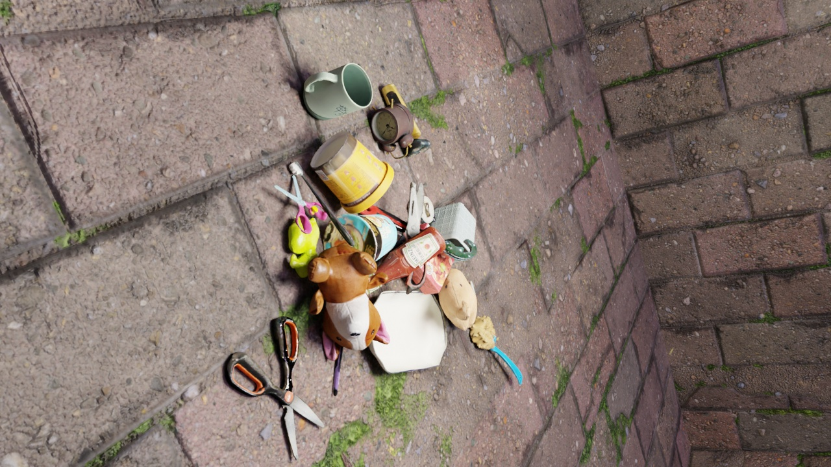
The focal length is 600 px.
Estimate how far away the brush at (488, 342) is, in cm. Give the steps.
Edge pixels: (479, 316), (519, 385)
Physical size across the line of sight ≈ 20.4 cm
Apparent size = sqrt((519 - 479)^2 + (385 - 316)^2) = 80 px
Depth = focal length * physical size / apparent size = 600 * 20.4 / 80 = 153.0 cm
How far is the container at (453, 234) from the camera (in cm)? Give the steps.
Edge pixels: (456, 202), (456, 260)
Physical size across the line of sight ≈ 13.4 cm
Apparent size = 260 - 202 = 58 px
Depth = focal length * physical size / apparent size = 600 * 13.4 / 58 = 138.6 cm
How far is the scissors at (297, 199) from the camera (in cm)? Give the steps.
Edge pixels: (277, 185), (307, 234)
Physical size across the line of sight ≈ 9.7 cm
Apparent size = sqrt((307 - 277)^2 + (234 - 185)^2) = 57 px
Depth = focal length * physical size / apparent size = 600 * 9.7 / 57 = 102.1 cm
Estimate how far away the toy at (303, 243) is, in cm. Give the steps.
Edge pixels: (300, 217), (300, 277)
Physical size across the line of sight ≈ 10.3 cm
Apparent size = 277 - 217 = 60 px
Depth = focal length * physical size / apparent size = 600 * 10.3 / 60 = 103.0 cm
